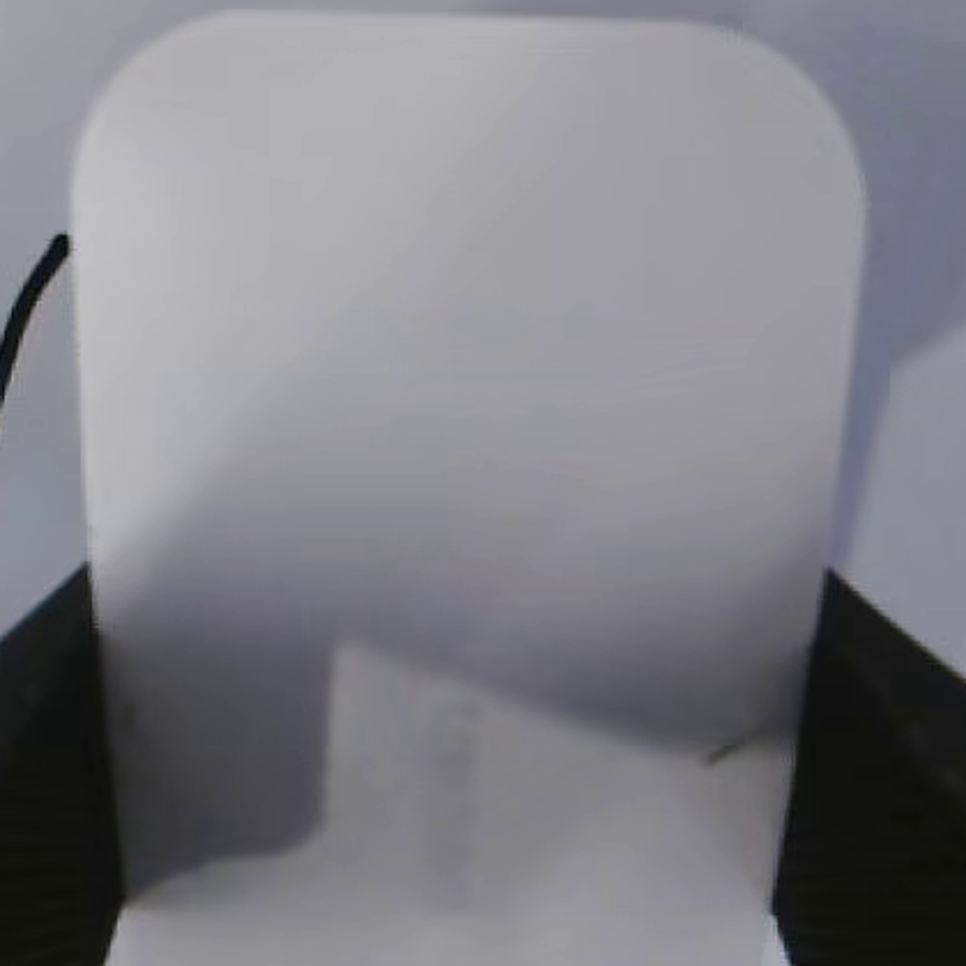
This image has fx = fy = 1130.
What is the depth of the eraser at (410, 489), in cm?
8.9
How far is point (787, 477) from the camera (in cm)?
8.9
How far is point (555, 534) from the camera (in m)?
0.09
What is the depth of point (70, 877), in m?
0.09
